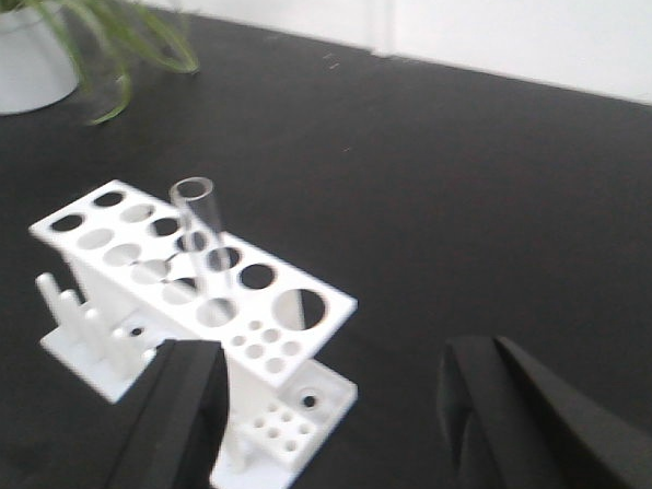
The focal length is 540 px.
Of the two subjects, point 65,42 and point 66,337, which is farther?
point 65,42

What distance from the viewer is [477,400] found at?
0.309 ft

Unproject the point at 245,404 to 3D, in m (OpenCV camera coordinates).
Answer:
(-0.048, 0.096, 0.329)

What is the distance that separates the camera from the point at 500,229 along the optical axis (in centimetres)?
49.8

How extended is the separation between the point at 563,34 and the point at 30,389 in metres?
0.685

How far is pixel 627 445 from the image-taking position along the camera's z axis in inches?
2.97

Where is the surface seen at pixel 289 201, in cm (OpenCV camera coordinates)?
(-3.7, -4.3, 54.2)

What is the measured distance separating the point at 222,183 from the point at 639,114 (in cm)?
50.6

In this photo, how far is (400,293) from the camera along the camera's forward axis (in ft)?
1.444

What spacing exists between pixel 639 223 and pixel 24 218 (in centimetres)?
58.4

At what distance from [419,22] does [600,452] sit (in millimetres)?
785

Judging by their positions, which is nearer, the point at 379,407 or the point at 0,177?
the point at 379,407

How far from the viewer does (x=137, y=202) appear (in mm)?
387

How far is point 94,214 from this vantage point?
0.379m

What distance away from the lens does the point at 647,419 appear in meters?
0.350

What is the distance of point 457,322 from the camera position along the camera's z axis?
1.362 ft

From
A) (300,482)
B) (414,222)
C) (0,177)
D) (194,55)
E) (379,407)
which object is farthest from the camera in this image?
(194,55)

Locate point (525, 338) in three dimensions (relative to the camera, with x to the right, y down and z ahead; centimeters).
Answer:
(14.7, 7.0, 40.1)

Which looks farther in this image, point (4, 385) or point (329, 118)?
point (329, 118)

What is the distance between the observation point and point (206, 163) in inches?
23.71

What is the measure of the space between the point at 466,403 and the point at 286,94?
0.675 m

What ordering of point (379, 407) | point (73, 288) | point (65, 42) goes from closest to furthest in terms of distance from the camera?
point (379, 407), point (73, 288), point (65, 42)

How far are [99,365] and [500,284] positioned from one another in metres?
0.314
